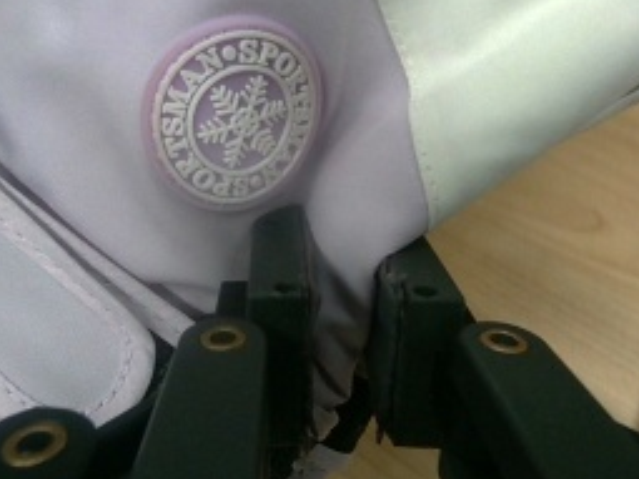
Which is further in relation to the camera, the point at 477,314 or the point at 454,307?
the point at 477,314

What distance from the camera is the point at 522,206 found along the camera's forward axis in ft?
0.73

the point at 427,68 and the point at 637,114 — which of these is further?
the point at 637,114

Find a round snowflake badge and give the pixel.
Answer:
(234, 114)

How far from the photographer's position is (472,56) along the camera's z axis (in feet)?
0.25

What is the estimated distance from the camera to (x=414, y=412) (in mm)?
82

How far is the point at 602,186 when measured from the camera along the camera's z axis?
226mm

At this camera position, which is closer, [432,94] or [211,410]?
[211,410]

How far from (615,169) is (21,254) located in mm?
227

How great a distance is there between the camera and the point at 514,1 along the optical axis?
76mm

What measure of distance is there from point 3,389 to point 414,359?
2.28 inches

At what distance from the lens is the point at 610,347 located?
199 mm

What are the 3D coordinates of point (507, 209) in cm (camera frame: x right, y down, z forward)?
(7.4, -1.2, 22.3)

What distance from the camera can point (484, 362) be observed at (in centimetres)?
6.8

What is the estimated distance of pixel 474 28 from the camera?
77 millimetres

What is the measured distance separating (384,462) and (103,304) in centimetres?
13.7

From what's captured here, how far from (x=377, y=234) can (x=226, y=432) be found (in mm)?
42

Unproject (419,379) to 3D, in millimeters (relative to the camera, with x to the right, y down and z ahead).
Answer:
(14, 20, 80)
